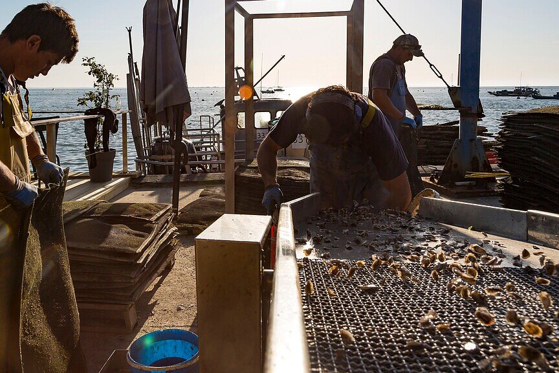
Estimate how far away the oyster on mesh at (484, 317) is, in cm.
112.9
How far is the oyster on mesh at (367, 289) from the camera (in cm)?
137.8
